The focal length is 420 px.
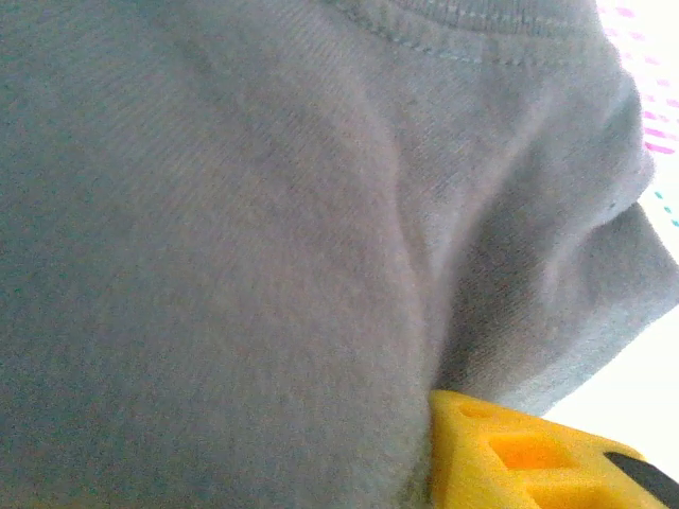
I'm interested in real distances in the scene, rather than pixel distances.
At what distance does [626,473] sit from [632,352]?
153 mm

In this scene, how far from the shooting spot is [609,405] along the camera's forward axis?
17.0 cm

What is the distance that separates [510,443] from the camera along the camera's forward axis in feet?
0.23

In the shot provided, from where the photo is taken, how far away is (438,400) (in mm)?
82

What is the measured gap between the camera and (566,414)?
0.16m

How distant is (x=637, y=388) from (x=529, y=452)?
0.497ft

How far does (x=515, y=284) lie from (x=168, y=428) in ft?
0.26

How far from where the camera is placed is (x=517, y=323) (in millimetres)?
97

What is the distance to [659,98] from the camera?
0.598 feet

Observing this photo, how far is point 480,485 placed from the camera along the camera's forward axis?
61 millimetres

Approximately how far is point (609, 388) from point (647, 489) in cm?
13.8

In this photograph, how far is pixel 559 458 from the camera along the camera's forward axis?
66 millimetres

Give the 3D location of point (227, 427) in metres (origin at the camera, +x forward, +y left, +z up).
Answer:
(0.061, 0.016, -0.025)

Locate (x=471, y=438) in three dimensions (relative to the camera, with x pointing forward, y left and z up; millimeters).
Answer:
(68, -23, -30)

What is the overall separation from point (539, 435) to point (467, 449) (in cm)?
1.4

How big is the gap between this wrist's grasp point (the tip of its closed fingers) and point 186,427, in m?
0.04

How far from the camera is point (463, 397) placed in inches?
3.32

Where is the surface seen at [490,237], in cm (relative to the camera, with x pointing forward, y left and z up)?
(9.8, -3.7, 0.4)
